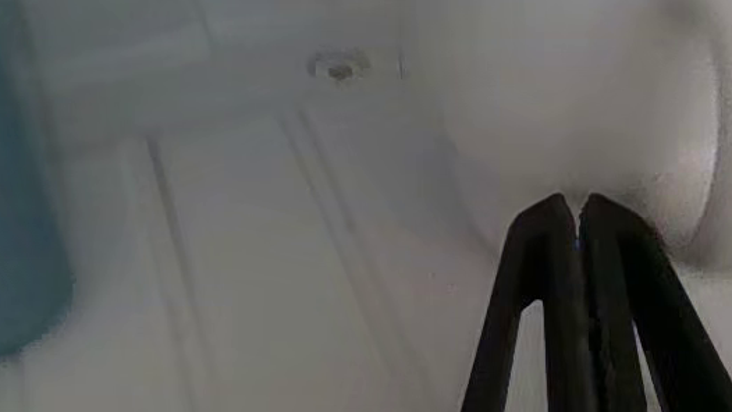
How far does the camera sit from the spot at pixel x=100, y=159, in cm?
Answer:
21.6 centimetres.
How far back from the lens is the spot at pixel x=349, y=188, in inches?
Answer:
7.9 inches.
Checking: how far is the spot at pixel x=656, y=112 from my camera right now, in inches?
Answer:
5.3 inches.
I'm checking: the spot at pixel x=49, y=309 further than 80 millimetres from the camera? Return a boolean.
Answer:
True
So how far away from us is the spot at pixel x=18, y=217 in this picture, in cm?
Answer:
16.3 centimetres.
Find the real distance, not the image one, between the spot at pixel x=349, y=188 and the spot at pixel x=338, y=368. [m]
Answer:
0.049 metres.
